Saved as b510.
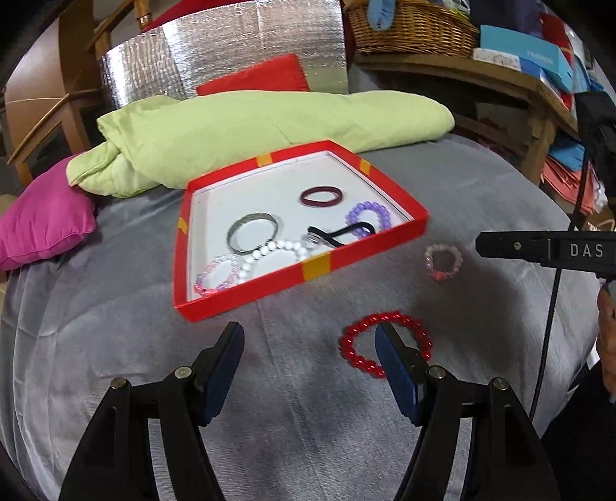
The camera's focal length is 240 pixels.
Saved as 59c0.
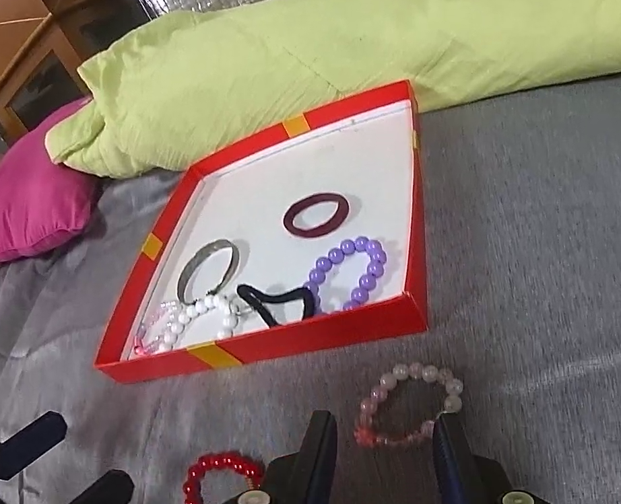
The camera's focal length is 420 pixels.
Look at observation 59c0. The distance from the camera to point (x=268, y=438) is 0.201 meters.
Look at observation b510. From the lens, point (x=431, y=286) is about 0.195 meters away.
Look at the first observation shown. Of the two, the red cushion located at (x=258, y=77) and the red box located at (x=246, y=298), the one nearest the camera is the red box.
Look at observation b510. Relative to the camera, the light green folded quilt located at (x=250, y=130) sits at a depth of 0.350 meters.
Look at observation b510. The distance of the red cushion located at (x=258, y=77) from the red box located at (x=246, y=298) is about 0.882 meters.
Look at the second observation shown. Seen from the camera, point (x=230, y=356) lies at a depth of 0.243 meters.
